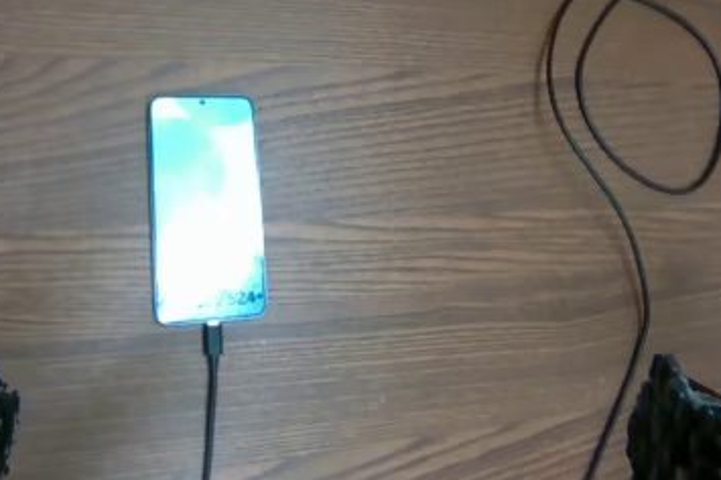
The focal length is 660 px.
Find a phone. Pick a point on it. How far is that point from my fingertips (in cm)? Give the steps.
Where the fingertips would meet: at (324, 402), depth ≈ 9.5 cm
Phone: at (204, 175), depth ≈ 46.4 cm
Ahead = object depth − fingertip depth = 46.4 − 9.5 = 36.9 cm
Right of the fingertips ≈ -8.8 cm
Down from the fingertips ≈ -2.8 cm
Total distance = √(ahead² + right² + down²) = √(36.9² + (-8.8)² + (-2.8)²) = 38.0 cm
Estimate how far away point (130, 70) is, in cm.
47.0
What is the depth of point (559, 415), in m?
0.525
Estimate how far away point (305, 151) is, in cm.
49.9
